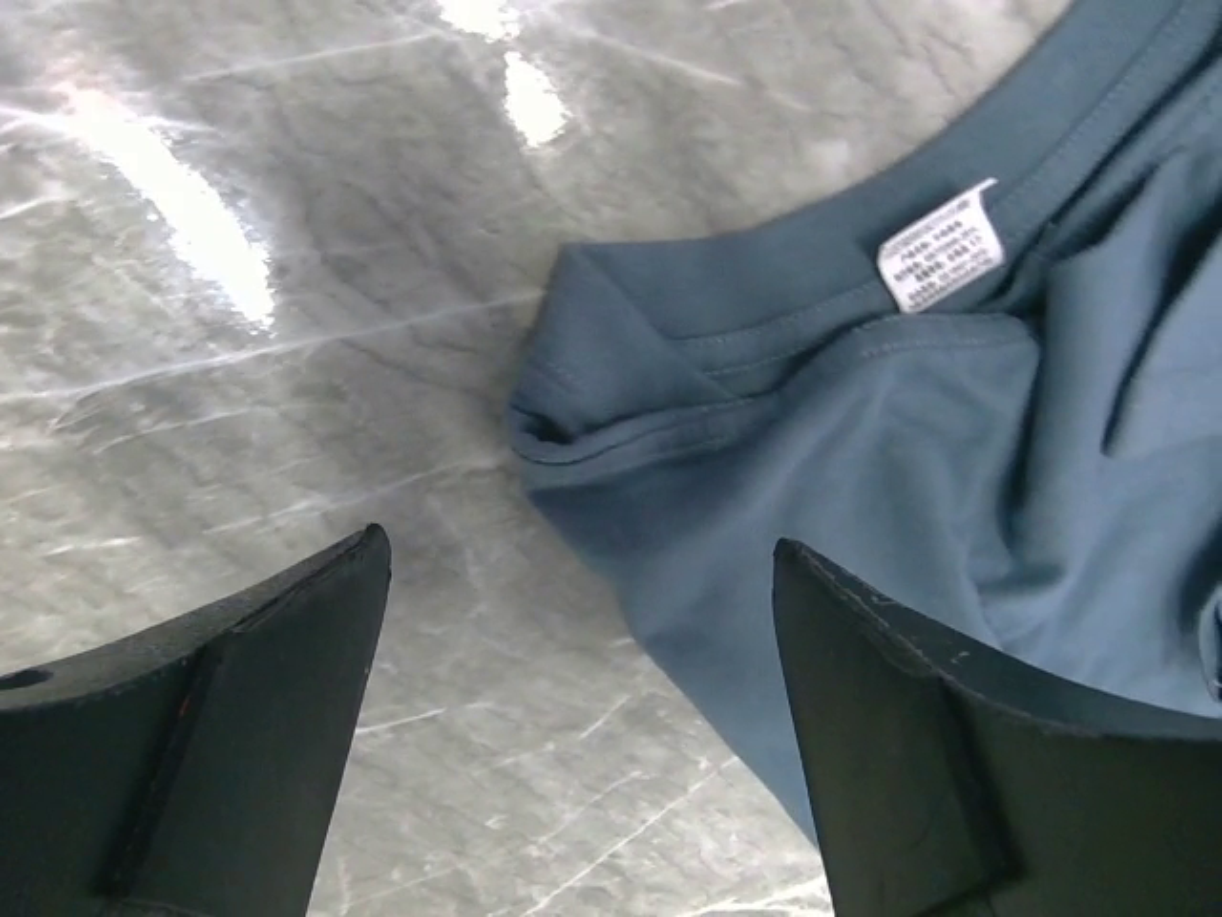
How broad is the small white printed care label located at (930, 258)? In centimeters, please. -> 2.6
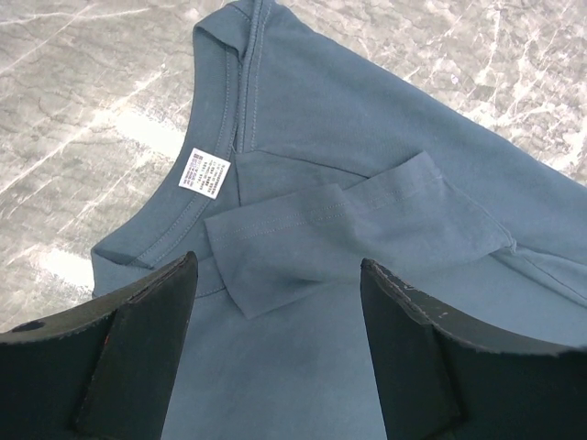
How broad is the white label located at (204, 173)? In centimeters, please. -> 2.5
